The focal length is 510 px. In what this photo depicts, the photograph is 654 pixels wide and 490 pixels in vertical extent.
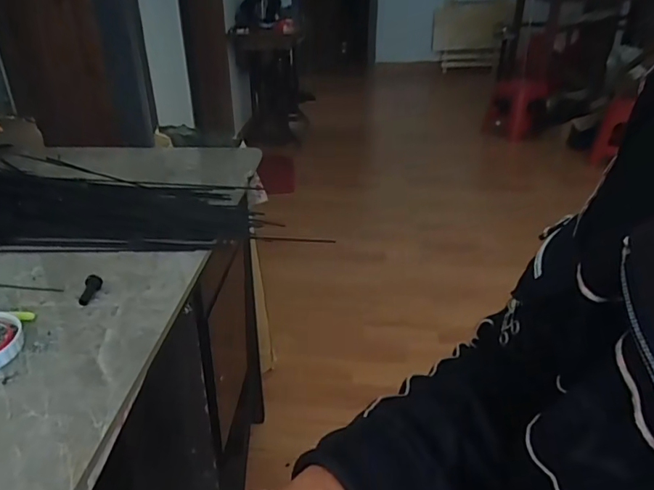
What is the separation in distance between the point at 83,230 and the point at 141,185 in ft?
0.502

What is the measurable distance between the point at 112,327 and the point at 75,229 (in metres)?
0.258

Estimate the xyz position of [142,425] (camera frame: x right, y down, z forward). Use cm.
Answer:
(-34.8, 34.1, 93.1)

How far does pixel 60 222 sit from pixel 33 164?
1.047 ft

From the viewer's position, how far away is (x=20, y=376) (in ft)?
1.442

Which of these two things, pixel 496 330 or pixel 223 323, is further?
pixel 223 323

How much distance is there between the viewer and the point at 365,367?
164.0 centimetres

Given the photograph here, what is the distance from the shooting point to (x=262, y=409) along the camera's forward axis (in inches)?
54.95

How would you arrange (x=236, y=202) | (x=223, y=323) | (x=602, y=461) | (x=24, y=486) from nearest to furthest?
(x=602, y=461) → (x=24, y=486) → (x=236, y=202) → (x=223, y=323)

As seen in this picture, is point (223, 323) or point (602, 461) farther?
point (223, 323)

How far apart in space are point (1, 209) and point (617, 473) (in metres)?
0.780

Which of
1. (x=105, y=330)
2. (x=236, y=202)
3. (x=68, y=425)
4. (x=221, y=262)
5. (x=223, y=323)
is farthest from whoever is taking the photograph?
(x=223, y=323)

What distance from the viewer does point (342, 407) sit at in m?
1.498

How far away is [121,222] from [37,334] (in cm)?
23.0

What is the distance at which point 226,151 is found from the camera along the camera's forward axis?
1056 millimetres

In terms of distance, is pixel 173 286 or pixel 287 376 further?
pixel 287 376

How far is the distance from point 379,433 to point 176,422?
0.761 m

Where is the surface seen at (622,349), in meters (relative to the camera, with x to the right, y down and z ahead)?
(0.116, 0.041, 0.210)

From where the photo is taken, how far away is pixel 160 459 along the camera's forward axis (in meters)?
0.971

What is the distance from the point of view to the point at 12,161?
96.5 centimetres

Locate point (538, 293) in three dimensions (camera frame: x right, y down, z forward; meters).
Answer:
(0.116, 0.027, 0.292)

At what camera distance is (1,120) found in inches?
42.17

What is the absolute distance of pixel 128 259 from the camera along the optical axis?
0.627m
